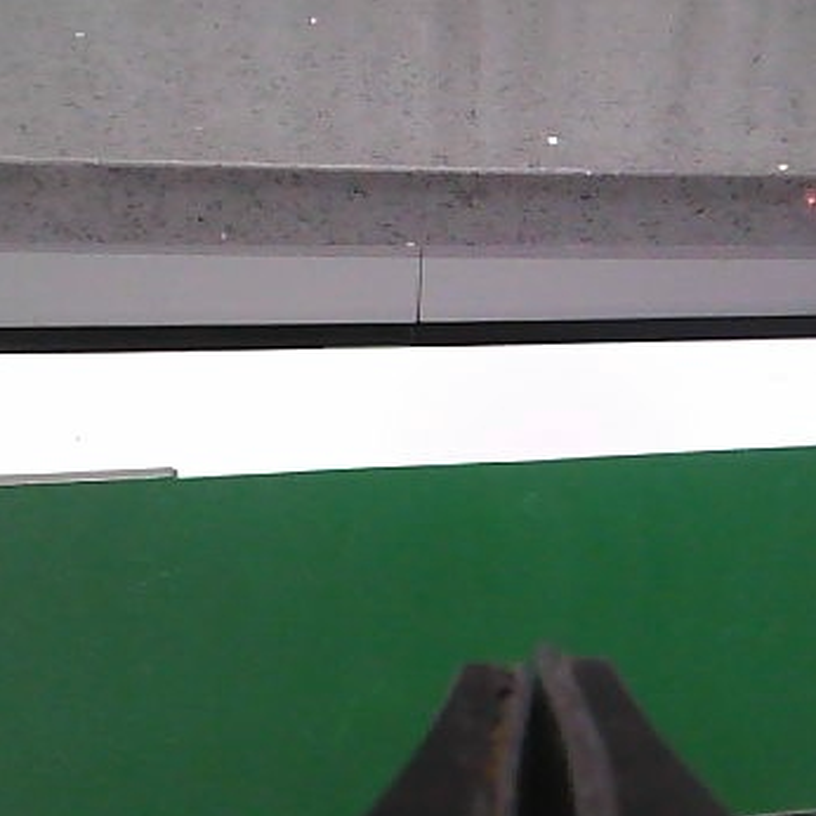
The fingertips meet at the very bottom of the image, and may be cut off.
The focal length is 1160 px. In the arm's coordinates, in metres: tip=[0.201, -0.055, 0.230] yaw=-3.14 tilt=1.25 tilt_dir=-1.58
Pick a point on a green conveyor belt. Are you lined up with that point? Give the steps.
Green conveyor belt: pixel (154, 682)
Where the gripper would land if lowered straight down: below the image
Offset right in the image ≈ -0.087 m
Offset up in the image ≈ 0.144 m
Image right, in the arm's axes = (cos(yaw), sin(yaw)) = (cos(-3.14), sin(-3.14)) = (-1.000, -0.002)
Image up, in the arm's axes = (-sin(yaw), cos(yaw)) = (0.002, -1.000)
Move = offset right · image right + offset up · image up = -0.087 · (-1.000, -0.002) + 0.144 · (0.002, -1.000) = (0.087, -0.144) m
New position = tip + move = (0.201, -0.055) + (0.087, -0.144) = (0.288, -0.199) m
Length of the move = √(0.087² + (-0.144)²) = 0.168 m
Lined up (within 0.02 m)? 0.168 ≥ 0.02, so no
